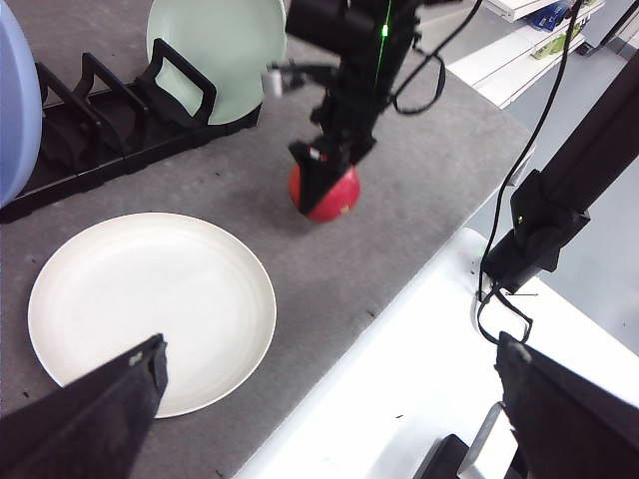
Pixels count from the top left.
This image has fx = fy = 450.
Question: Give the depth of the surface at (306, 385) relative to the camera. Report lengths in m. Answer in a sentence.
Answer: Its depth is about 0.431 meters.

Question: Ranking the surface at (608, 132) and the surface at (375, 224) by distance from the camera, which comes out farther? Tell me briefly.
Answer: The surface at (375, 224).

Question: Which has more distance from the camera: the surface at (62, 71) or the surface at (293, 321)? Answer in a sentence.
Answer: The more distant is the surface at (62, 71).

Question: Depth ordering question: the surface at (363, 246) in front of the surface at (29, 426) relative to the camera? Answer yes or no.
Answer: no

Question: Tell me how far it is between the surface at (62, 71) and the surface at (293, 321). Report lengths in m. Tell me briefly.
Answer: 0.432 meters

